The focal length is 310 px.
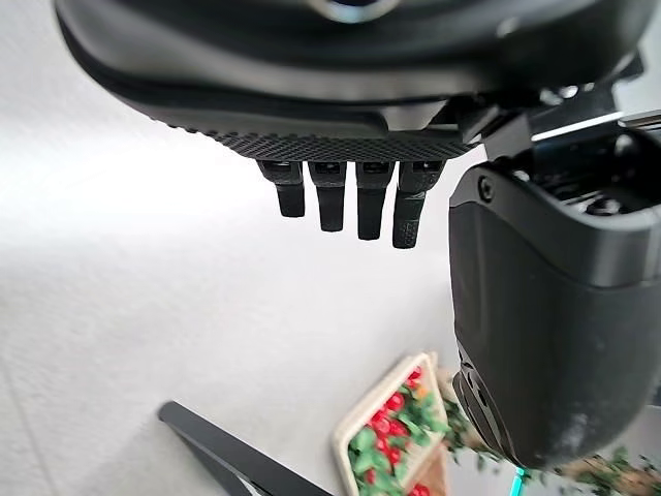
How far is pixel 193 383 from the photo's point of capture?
55.6cm

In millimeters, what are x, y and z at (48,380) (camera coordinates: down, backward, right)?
(161, -413, -398)

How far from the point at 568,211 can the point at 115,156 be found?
594 mm

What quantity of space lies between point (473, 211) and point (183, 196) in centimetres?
57.3

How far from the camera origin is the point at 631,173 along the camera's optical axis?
0.201ft

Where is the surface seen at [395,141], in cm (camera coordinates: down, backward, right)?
(-2.8, -7.3, 1.1)

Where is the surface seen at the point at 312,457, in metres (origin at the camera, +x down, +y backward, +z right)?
(0.480, -0.765, -0.083)

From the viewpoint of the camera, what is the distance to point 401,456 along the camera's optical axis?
936 mm

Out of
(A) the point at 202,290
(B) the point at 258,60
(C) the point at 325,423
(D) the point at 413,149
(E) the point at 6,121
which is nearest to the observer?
(B) the point at 258,60

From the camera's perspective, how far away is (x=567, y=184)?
0.063 m

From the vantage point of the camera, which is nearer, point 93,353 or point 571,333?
point 571,333

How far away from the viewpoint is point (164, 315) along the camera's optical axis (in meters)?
0.524

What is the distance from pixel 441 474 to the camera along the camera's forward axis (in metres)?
1.067

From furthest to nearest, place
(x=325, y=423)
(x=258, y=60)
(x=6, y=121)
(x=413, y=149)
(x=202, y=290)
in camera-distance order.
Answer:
(x=325, y=423), (x=202, y=290), (x=6, y=121), (x=413, y=149), (x=258, y=60)

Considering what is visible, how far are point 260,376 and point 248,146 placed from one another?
2.166 ft

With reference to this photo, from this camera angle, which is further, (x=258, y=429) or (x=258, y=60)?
(x=258, y=429)

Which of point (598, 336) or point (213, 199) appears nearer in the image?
point (598, 336)

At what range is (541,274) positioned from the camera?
6.5 cm

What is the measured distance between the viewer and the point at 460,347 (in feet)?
0.363

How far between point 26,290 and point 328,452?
71.3 centimetres

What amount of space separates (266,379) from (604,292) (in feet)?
2.286

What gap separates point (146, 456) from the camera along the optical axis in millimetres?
495

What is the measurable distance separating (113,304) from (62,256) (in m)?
0.091
